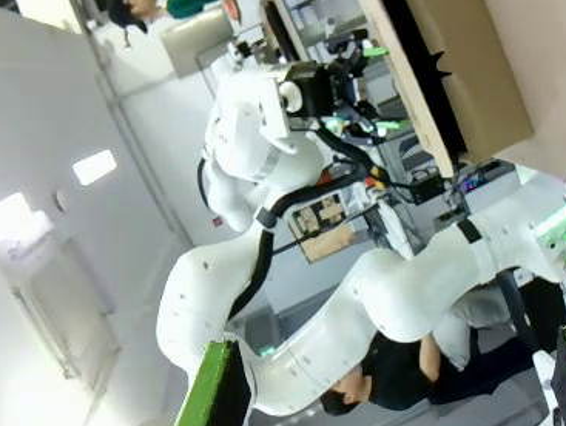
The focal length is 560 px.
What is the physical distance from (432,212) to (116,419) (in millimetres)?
2074

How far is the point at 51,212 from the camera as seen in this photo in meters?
3.54

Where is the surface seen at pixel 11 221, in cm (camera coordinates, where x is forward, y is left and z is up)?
(300.7, 157.6, -5.1)

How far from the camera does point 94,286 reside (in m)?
3.60

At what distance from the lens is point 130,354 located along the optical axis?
3577mm

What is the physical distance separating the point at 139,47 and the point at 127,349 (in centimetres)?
345.9

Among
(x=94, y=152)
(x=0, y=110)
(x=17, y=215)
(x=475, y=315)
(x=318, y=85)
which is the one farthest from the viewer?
(x=94, y=152)

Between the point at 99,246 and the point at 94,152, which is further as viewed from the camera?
the point at 94,152

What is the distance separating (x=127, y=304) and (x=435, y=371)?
2236mm

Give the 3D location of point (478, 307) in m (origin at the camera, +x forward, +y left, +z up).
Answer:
(2.780, -1.012, -0.501)

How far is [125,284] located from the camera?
13.385 ft

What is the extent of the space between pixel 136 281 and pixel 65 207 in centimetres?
87.6

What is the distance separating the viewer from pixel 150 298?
4395 mm

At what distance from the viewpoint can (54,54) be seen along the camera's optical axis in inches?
191.11

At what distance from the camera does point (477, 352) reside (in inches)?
114.84

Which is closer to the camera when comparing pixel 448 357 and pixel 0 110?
pixel 448 357

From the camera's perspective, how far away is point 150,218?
537.1 centimetres

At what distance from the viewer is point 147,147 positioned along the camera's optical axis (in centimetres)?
597.1

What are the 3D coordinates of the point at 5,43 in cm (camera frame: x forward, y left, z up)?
(391.7, 220.7, 128.5)

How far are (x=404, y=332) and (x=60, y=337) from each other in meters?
2.56

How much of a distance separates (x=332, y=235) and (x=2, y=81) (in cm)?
258.6

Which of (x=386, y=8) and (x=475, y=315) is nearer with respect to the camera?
(x=386, y=8)

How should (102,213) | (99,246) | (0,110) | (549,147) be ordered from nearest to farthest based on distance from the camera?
(549,147) → (0,110) → (99,246) → (102,213)
